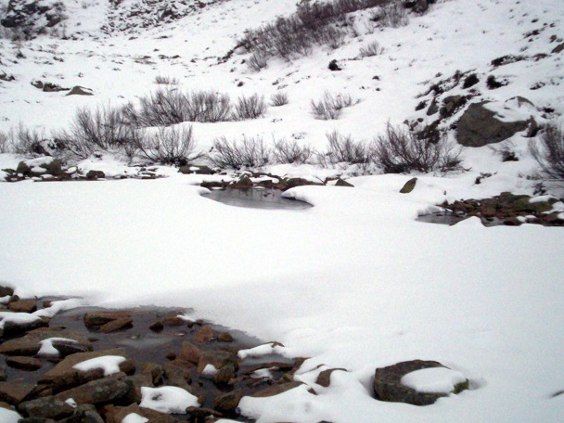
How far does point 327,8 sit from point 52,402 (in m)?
20.6

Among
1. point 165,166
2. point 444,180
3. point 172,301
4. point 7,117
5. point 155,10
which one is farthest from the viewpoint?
point 155,10

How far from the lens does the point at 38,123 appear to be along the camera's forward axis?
10699 mm

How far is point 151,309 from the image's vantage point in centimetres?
220

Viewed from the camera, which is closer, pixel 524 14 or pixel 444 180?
pixel 444 180

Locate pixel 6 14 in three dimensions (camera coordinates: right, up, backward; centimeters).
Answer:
(-2150, 1527, -2738)

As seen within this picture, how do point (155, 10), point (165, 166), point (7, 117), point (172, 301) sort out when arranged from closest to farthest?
point (172, 301) → point (165, 166) → point (7, 117) → point (155, 10)

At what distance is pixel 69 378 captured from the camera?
1418 mm

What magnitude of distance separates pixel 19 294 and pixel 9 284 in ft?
0.49

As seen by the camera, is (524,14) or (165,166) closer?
(165,166)

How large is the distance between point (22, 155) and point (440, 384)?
34.1 ft

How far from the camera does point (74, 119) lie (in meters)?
10.6

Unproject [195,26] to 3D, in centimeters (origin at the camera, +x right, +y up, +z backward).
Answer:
(-607, 1292, -2438)

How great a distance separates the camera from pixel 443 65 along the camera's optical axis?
11188 millimetres

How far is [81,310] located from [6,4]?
3840 cm

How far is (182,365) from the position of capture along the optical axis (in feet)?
5.36

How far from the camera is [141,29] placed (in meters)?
26.5

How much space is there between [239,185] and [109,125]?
4896 mm

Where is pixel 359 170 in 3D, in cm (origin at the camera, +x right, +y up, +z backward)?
(179, 93, -768)

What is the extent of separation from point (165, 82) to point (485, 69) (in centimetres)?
1261

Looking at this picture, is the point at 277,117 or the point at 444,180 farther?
the point at 277,117

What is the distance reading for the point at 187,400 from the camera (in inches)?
53.1

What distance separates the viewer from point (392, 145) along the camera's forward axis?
23.9 feet
